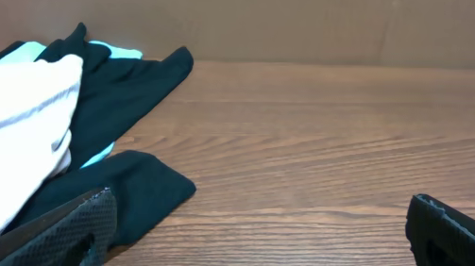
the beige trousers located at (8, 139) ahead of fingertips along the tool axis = 169 mm
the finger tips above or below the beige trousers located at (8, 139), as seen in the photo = below
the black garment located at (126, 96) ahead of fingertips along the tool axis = 326 mm
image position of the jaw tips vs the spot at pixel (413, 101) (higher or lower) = lower
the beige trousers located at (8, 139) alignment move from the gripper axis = left: 243 mm, down: 90 mm
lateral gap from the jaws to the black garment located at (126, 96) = left: 200 mm
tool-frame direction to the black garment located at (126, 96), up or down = down
